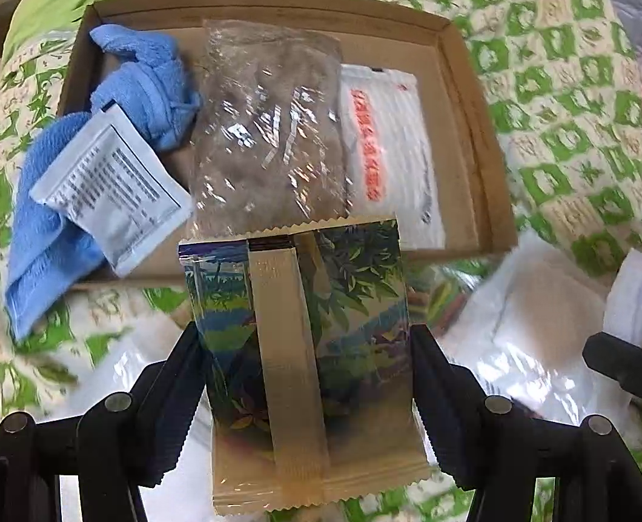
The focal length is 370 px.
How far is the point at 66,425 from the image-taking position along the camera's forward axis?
2.64 inches

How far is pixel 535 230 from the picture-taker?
0.895ft

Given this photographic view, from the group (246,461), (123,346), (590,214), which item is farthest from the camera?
(590,214)

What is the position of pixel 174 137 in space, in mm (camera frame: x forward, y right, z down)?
(200, -86, -72)

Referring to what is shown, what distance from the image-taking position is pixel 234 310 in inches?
3.98

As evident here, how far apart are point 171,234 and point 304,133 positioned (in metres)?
0.10

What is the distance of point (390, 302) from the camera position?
106 mm

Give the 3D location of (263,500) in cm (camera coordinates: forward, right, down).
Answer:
(9.5, -1.6, 7.2)

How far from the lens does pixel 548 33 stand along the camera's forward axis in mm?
276

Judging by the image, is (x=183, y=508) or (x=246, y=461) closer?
(x=246, y=461)

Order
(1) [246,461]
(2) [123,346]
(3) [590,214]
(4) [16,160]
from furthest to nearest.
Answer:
(3) [590,214] > (4) [16,160] > (2) [123,346] > (1) [246,461]

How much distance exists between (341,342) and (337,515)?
16.0 cm

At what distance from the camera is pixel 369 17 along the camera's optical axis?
256 mm

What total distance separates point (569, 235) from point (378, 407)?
24.5 centimetres

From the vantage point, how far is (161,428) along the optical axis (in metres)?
0.07

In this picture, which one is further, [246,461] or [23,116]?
[23,116]

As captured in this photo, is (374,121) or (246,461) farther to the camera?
(374,121)

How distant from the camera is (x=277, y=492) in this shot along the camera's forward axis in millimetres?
96

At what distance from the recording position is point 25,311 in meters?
0.16

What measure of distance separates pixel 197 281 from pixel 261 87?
0.16 m

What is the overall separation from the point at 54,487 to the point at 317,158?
20.8cm

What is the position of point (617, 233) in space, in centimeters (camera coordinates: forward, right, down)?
(23.4, 24.2, -1.9)

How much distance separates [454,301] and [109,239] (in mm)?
220
